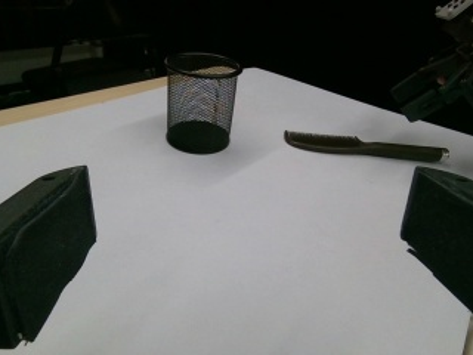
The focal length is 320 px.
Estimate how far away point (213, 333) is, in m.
0.208
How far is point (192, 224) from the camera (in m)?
0.291
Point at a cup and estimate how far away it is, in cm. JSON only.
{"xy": [200, 116], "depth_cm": 36.5}
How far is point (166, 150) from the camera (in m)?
0.395
